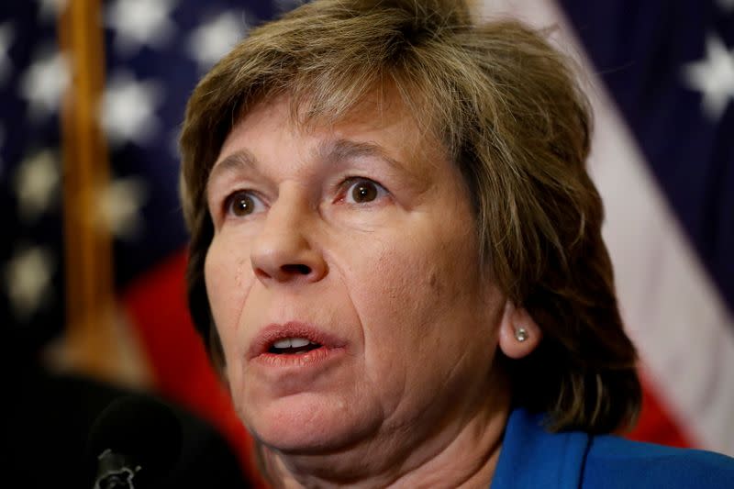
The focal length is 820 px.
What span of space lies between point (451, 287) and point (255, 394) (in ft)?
1.12

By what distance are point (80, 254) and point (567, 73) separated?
6.58 ft

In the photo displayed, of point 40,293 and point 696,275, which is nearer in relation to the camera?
point 696,275

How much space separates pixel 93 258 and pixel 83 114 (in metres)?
0.50

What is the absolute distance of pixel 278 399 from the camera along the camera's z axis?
1.21 metres

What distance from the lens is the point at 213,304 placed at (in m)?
1.38

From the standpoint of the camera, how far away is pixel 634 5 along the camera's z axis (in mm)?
2283

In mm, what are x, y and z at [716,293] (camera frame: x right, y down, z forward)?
(933, 130, 2201)

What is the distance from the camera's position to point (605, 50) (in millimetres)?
2312

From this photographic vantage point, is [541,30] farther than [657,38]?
No

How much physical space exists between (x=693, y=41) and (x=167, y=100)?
1.68 m

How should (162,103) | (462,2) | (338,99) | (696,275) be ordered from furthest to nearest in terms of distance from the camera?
1. (162,103)
2. (696,275)
3. (462,2)
4. (338,99)

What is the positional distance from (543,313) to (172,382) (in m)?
1.76

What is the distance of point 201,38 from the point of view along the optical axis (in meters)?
2.79

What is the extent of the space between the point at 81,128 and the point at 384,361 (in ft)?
6.69

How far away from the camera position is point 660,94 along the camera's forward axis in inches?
89.3

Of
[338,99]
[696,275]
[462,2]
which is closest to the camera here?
[338,99]

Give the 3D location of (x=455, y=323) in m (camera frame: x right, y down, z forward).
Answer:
(0.14, 0.12, 1.27)

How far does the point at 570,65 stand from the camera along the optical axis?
1552mm

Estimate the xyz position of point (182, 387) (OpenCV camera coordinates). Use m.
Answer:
(-0.63, 0.49, 2.81)

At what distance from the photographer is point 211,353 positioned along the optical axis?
5.41 feet

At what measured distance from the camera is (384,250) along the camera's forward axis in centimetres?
122

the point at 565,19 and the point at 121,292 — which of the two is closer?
the point at 565,19
